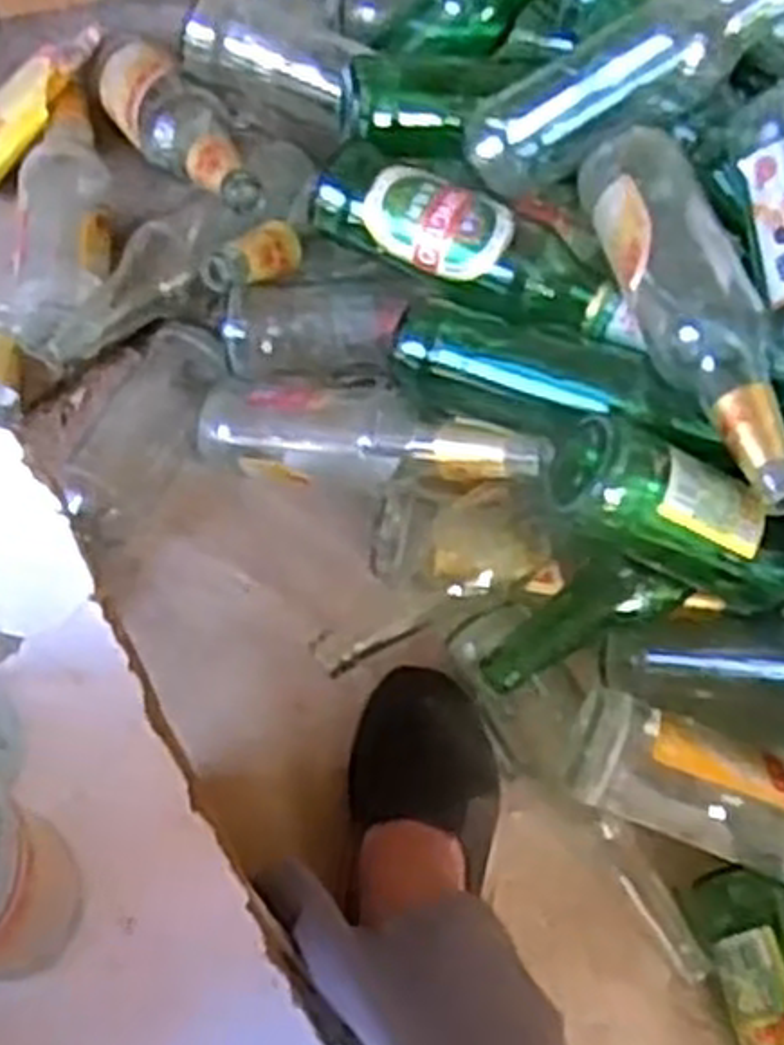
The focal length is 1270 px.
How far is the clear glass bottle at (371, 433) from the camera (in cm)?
85.2
